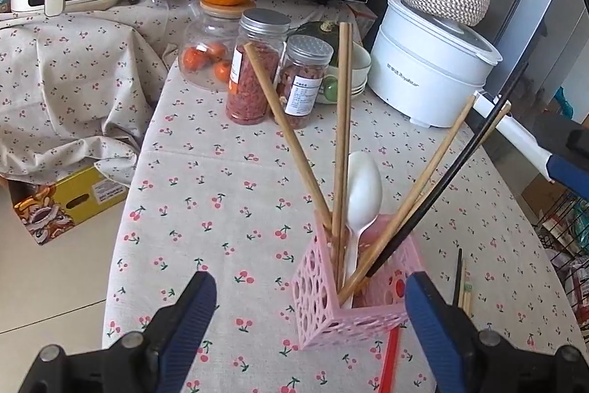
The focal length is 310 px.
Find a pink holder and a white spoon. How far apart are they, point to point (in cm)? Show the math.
Pink holder: at (324, 324), depth ~ 18.2 cm
White spoon: at (363, 194), depth ~ 20.2 cm
Difference across the image ~ 8.5 cm
Depth difference = 20.2 - 18.2 = 2.0 cm
Distance = sqrt(difference across the image**2 + depth difference**2) = sqrt(8.5**2 + 2.0**2) = 8.7 cm
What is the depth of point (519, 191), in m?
1.079
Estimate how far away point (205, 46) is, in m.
0.392
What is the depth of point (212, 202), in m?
0.309
